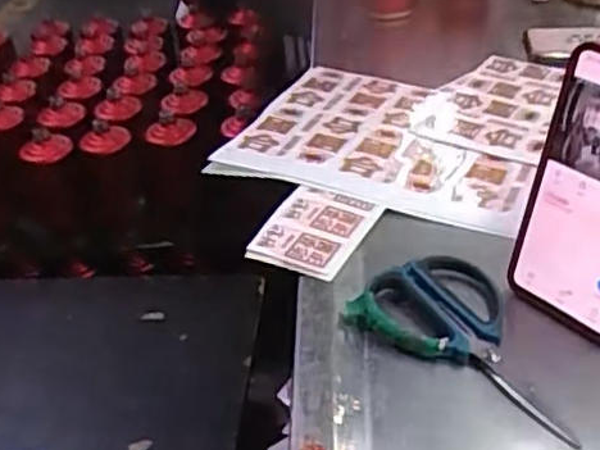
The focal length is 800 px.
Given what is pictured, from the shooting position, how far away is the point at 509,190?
0.64 metres

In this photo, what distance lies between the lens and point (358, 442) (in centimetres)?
44.6

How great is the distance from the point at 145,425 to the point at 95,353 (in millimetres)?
158

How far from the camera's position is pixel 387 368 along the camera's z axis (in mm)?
489

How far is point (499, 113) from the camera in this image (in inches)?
29.84

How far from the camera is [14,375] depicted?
44.45 inches

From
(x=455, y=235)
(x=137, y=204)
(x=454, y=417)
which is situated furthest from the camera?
(x=137, y=204)

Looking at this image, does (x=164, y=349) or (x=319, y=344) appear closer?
(x=319, y=344)

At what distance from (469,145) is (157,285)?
0.60 meters

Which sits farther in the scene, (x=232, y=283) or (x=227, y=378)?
(x=232, y=283)

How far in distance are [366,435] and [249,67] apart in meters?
0.98

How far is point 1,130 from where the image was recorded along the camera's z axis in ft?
4.21

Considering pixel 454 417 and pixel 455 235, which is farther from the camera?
pixel 455 235

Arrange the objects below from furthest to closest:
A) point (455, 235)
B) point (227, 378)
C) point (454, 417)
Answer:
point (227, 378)
point (455, 235)
point (454, 417)

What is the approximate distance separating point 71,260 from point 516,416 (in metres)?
1.00

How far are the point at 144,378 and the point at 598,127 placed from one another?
739mm

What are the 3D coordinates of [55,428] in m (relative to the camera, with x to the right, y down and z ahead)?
(-0.320, 0.267, 1.041)

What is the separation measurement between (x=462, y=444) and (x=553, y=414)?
5.5cm

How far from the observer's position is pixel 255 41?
144.2 centimetres

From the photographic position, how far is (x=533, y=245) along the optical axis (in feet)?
1.69

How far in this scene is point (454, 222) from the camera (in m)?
0.61

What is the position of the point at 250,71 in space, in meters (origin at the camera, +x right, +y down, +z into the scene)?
(-0.082, -0.257, 1.325)

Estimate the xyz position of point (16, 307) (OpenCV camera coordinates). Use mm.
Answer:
(-433, 125, 1209)
